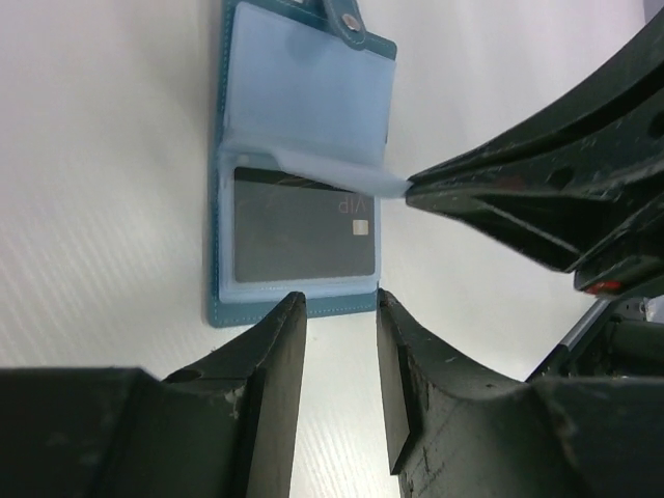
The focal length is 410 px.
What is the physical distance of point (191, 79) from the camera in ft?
0.594

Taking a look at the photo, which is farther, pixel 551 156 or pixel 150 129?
pixel 150 129

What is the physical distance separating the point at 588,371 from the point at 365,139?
356mm

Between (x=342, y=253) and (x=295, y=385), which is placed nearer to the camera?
(x=295, y=385)

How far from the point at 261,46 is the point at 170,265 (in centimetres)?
10.8

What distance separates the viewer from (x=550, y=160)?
5.49 inches

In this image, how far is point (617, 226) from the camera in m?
0.136

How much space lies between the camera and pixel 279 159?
19.0cm

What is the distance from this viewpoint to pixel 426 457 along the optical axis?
0.064 meters

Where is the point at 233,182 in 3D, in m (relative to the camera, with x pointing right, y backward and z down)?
(-0.048, -0.188, -0.031)

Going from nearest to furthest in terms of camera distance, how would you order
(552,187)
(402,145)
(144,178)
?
(552,187) → (144,178) → (402,145)

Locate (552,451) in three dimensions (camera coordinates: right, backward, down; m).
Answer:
(0.016, -0.030, 0.015)

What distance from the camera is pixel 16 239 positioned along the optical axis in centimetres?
14.6

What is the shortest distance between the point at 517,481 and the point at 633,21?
2.042 feet

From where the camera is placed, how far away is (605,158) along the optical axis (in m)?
0.119

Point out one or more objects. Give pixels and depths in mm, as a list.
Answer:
- dark card (302,233): 208 mm
- worktop (105,156): 162 mm
- card holder (302,62): 200 mm

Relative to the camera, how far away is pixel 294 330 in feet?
0.358

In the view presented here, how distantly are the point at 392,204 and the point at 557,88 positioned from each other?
0.241 m
